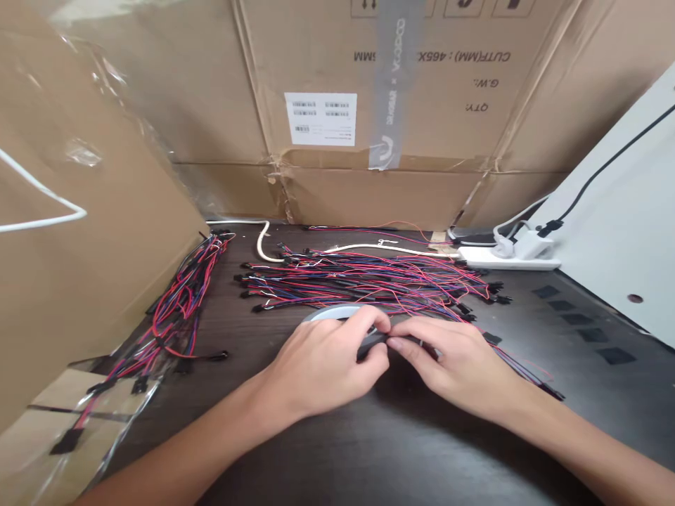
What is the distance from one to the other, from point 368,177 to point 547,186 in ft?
1.060

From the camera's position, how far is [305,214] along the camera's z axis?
1.619ft

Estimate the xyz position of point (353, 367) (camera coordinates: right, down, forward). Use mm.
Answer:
(12, 116, 169)

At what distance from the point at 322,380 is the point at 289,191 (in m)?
0.409

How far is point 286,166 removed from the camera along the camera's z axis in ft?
1.281

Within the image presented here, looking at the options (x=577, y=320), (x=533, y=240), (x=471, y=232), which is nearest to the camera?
(x=577, y=320)

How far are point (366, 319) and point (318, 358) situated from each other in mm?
51

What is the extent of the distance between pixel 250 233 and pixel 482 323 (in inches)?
18.80

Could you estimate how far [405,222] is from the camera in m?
0.482

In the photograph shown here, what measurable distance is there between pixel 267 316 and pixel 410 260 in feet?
0.845

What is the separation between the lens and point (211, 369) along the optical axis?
25.7 cm

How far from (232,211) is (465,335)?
0.531 m

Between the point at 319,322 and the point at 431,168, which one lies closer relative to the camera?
the point at 319,322

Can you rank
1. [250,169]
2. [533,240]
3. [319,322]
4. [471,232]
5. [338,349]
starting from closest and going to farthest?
[338,349], [319,322], [533,240], [250,169], [471,232]

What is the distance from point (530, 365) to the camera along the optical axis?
0.238 metres

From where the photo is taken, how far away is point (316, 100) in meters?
0.307

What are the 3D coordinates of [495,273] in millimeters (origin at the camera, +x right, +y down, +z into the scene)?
(274, 46, 371)

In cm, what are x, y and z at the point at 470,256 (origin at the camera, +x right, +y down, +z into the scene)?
(23.5, 0.7, 37.8)

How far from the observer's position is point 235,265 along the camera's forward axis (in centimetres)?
40.6

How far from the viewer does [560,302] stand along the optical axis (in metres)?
0.317

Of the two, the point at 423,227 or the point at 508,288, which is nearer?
the point at 508,288

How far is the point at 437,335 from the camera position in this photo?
17.6cm

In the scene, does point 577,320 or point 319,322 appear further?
point 577,320
